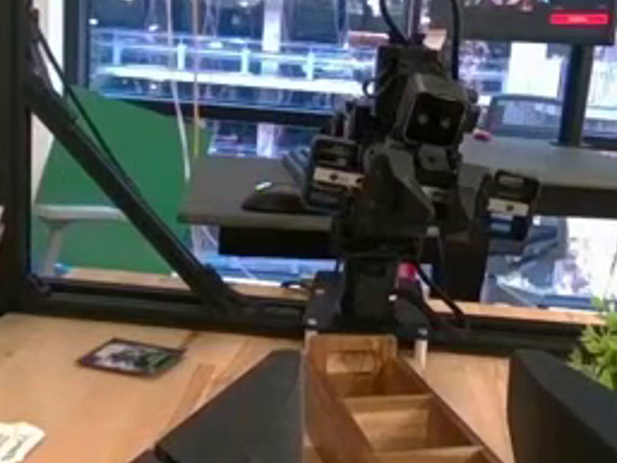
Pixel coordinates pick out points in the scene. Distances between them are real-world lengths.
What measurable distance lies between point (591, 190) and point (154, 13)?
107.23 inches

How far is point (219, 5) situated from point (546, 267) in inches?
70.23

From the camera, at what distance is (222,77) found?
11.314 ft

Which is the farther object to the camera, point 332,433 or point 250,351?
point 250,351

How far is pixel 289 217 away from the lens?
3.337ft

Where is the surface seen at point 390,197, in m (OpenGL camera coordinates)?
(0.061, 0.025, -0.576)

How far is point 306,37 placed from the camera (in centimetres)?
338.3

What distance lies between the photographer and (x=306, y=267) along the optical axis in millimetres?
1037

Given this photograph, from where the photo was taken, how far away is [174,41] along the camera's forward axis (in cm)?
344.1

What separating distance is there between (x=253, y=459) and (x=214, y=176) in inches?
46.75

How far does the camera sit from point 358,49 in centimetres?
339.0

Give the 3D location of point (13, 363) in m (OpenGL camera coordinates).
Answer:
(-0.248, -0.112, -0.666)

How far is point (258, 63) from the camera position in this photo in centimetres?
342.0

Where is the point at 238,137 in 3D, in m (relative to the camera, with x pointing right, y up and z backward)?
(-0.302, 0.413, -3.489)

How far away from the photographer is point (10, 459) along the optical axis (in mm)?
506

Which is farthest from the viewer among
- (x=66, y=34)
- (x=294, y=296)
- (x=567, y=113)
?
(x=66, y=34)

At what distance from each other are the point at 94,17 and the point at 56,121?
2903 millimetres

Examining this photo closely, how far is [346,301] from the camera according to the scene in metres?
0.77

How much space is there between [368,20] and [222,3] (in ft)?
2.08

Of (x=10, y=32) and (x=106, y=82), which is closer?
(x=10, y=32)

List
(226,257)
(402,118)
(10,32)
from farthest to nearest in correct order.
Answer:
1. (226,257)
2. (10,32)
3. (402,118)

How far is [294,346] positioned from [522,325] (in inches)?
9.51

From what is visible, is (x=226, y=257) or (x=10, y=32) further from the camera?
(x=226, y=257)
